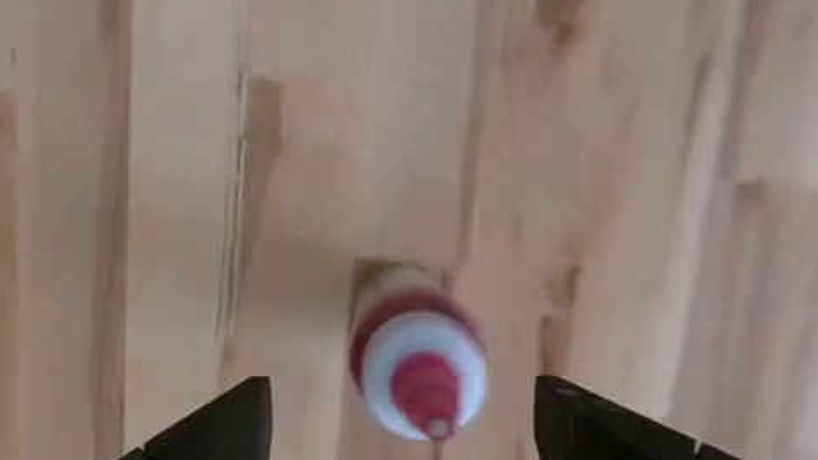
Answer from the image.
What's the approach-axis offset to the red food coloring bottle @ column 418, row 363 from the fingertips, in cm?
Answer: Roughly 0.8cm.
